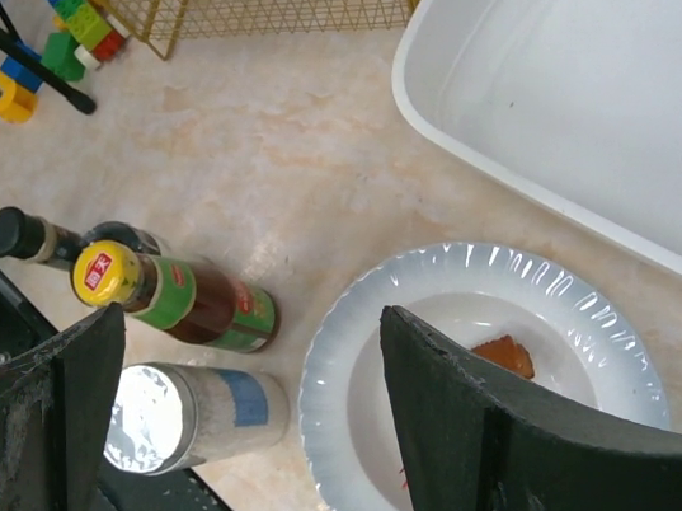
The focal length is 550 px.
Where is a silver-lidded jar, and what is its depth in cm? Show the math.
Pixel: (196, 415)
Endpoints: (193, 465), (202, 368)
Span in pixels = sqrt((202 - 193)^2 + (465 - 368)^2) = 97 px
Real span: about 5.3 cm
Depth = focal length * real span / span in pixels = 550 * 5.3 / 97 = 30.1 cm
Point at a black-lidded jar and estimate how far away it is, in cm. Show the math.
Pixel: (24, 238)
Endpoints: (26, 261), (42, 218)
Span in pixels = sqrt((42 - 26)^2 + (261 - 218)^2) = 46 px
Real span: about 3.6 cm
Depth = focal length * real span / span in pixels = 550 * 3.6 / 46 = 43.0 cm
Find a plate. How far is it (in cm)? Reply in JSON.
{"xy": [488, 291], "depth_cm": 34.7}
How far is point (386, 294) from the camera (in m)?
0.37
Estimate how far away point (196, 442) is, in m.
0.29
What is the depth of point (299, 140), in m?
0.47
